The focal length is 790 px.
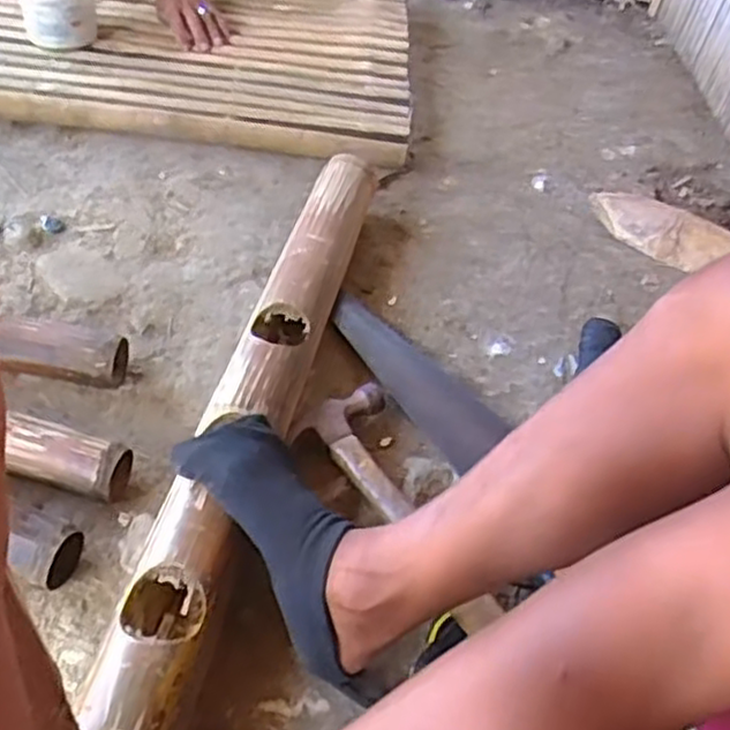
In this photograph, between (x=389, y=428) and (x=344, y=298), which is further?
(x=344, y=298)

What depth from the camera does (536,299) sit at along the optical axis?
3.314ft

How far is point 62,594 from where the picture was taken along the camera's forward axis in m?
0.67

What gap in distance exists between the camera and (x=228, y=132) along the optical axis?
1.14 metres

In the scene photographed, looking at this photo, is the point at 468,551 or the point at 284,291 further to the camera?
the point at 284,291

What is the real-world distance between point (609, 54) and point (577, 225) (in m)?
0.61

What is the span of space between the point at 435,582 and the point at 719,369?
0.25 m

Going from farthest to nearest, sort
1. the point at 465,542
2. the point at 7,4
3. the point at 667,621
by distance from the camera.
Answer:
the point at 7,4
the point at 465,542
the point at 667,621

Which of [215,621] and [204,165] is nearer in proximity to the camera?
[215,621]

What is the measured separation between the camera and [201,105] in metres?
1.15

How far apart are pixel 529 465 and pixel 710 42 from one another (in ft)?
4.20

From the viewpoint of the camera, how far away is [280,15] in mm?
1379

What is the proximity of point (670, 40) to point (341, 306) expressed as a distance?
1121mm

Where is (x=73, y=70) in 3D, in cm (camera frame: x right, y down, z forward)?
(-43.8, -44.4, 116.2)

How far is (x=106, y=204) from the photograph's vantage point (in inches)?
40.77

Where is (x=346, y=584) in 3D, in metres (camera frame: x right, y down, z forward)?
(-0.013, 0.161, 0.590)

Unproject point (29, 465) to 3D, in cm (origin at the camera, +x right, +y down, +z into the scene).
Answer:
(-30.1, 8.9, 71.1)

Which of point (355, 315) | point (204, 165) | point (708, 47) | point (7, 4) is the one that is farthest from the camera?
point (708, 47)

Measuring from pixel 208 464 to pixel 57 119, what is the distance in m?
0.73

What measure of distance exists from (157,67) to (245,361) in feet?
2.16

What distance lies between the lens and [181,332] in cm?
89.9

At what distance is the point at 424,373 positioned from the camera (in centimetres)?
88.0

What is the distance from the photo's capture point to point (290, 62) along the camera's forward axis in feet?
4.07
